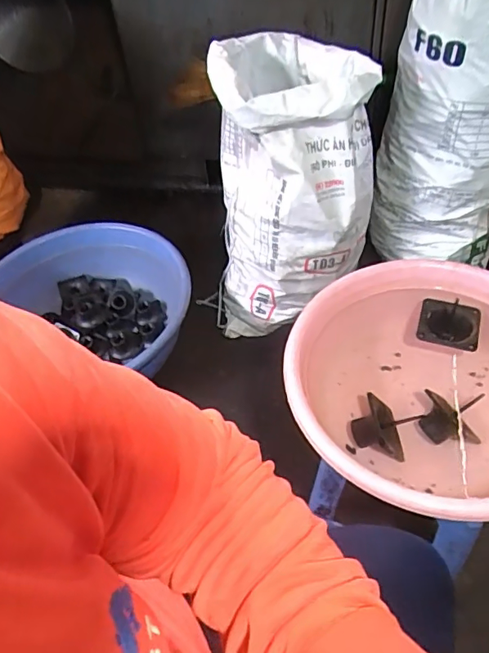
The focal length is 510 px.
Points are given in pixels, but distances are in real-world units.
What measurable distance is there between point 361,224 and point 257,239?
27.5cm

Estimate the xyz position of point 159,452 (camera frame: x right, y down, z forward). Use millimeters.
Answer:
(-44, 65, 261)

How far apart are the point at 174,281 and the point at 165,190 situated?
557 mm

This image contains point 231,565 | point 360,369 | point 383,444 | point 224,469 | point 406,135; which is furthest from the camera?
point 406,135

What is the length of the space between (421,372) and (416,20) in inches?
34.77

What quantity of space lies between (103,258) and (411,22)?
3.545 feet

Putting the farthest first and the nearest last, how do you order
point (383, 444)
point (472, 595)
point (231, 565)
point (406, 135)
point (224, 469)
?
point (406, 135), point (472, 595), point (383, 444), point (224, 469), point (231, 565)

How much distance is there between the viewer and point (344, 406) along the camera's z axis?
81.0cm

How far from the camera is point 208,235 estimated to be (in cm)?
197.9

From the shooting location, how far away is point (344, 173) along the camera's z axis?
120.3 cm

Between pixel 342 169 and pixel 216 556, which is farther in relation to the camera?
pixel 342 169

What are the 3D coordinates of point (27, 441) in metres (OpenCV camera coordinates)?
(-0.077, 0.041, 0.179)

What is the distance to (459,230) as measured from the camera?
1.408 m

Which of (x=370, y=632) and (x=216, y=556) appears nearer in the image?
(x=370, y=632)

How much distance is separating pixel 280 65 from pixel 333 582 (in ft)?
4.207

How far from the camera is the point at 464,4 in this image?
1041 mm

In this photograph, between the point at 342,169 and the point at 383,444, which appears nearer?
the point at 383,444

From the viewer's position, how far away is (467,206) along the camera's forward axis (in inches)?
53.01

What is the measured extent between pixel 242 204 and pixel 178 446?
111.6 cm

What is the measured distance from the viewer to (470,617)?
3.513ft

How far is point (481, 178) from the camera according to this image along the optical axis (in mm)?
1287

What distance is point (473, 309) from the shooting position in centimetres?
83.8

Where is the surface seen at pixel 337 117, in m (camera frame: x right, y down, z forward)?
(0.200, -0.449, 1.088)
